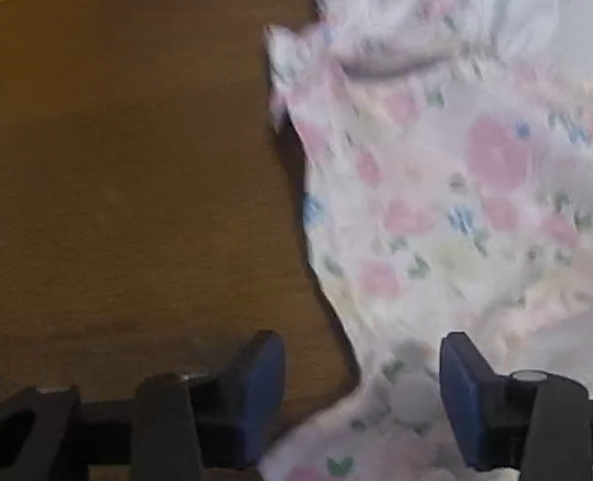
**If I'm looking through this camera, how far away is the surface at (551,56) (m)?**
about 0.254 meters

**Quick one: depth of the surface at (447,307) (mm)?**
about 193 millimeters

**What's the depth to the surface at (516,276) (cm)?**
about 19.9 centimeters

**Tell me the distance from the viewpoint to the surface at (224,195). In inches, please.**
about 9.0 inches

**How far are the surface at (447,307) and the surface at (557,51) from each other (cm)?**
about 14.8 centimeters

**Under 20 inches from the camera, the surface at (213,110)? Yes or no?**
yes

